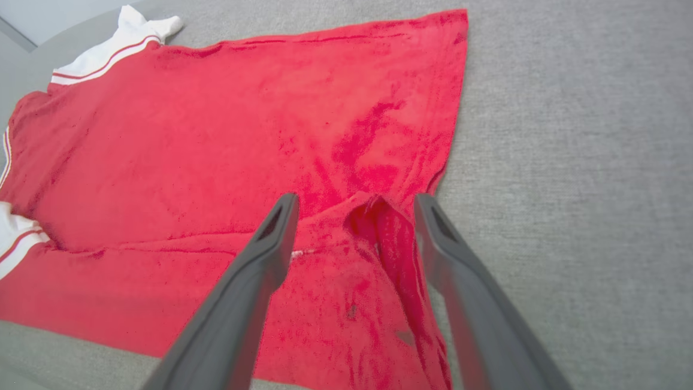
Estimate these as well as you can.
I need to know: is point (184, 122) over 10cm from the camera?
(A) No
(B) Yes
(B)
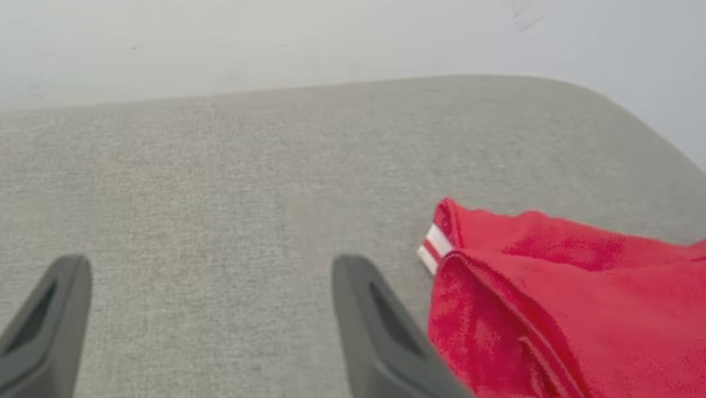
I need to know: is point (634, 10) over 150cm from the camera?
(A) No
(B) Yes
(A)
